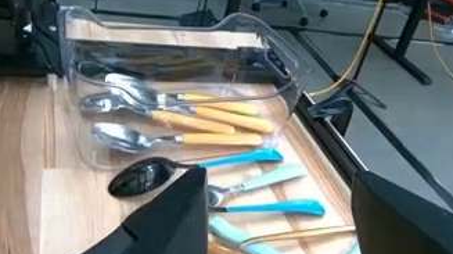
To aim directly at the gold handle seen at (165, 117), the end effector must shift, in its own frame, down.
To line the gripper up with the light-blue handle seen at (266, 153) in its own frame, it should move 1 cm right and 17 cm down.
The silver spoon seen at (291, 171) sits 40 cm from the gripper's fingertips.
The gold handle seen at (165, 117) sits 42 cm from the gripper's fingertips.
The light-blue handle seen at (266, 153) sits 40 cm from the gripper's fingertips.
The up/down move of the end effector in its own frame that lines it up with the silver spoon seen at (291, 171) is 19 cm down.
